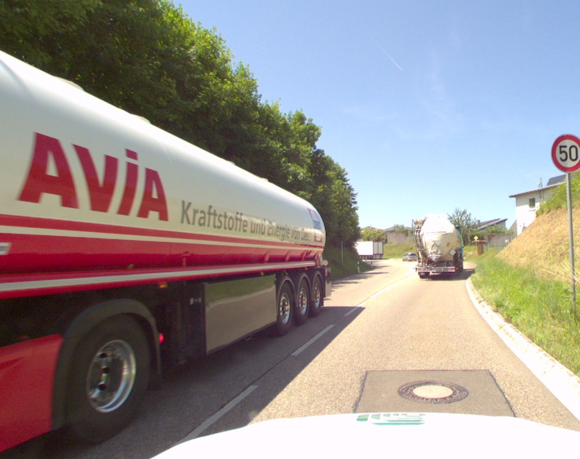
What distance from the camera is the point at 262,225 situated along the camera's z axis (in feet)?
25.2

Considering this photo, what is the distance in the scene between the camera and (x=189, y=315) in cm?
593

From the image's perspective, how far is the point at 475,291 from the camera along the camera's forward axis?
13.9 m

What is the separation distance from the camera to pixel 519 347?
569cm

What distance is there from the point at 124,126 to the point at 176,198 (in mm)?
859

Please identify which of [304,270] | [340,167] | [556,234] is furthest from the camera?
[340,167]

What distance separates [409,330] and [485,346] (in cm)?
190

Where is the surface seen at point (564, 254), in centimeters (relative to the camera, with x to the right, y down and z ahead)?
(894, 76, 1227)

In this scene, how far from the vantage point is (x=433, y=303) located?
1228cm

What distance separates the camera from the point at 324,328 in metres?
8.84

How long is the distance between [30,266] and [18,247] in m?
0.15

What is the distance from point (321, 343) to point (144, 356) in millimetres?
3219

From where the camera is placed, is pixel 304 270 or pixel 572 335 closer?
pixel 572 335

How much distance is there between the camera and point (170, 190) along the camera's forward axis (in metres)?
5.08

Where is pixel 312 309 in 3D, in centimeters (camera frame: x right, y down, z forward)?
(63, 191, 1039)

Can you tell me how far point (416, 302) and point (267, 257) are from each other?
6.52 meters

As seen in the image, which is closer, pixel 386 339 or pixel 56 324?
pixel 56 324

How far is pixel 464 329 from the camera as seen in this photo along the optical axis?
7.79 meters

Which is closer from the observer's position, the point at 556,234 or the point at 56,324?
the point at 56,324

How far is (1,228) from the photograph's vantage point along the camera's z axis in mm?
3396

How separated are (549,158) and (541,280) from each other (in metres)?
5.69

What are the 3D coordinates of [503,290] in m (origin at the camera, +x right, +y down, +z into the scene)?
(6.76, 1.88, 12.26)

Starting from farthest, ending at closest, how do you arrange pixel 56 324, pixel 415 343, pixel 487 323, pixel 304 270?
1. pixel 304 270
2. pixel 487 323
3. pixel 415 343
4. pixel 56 324
